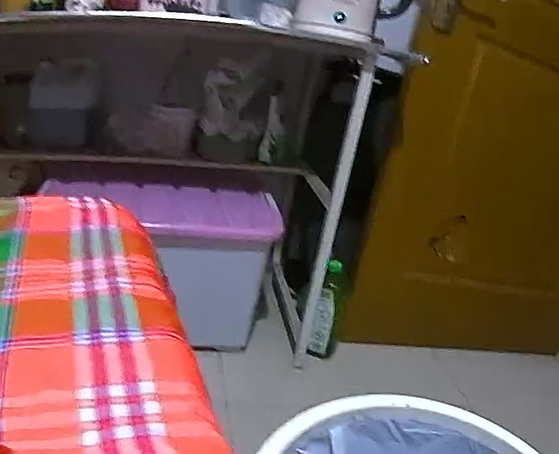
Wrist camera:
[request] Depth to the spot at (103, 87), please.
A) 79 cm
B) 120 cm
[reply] B
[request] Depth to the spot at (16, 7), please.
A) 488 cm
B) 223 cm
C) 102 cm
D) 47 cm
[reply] C
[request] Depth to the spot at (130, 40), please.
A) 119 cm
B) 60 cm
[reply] A
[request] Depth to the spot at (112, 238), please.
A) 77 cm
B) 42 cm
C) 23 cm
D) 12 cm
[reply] B
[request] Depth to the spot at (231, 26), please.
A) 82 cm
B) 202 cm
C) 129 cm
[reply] A
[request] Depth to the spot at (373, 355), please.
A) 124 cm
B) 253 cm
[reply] A
